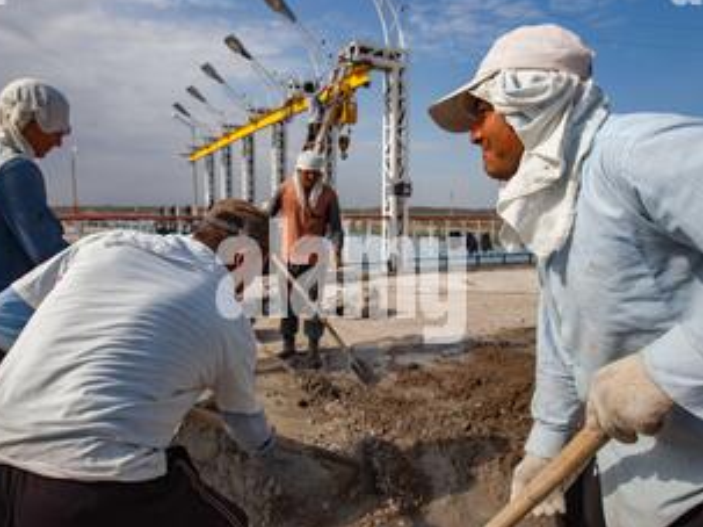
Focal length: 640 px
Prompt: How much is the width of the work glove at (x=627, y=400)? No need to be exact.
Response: 12 cm

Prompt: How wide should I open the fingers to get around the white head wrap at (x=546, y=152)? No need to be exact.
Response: 23 cm

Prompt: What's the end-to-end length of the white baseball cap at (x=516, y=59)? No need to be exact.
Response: 30 cm

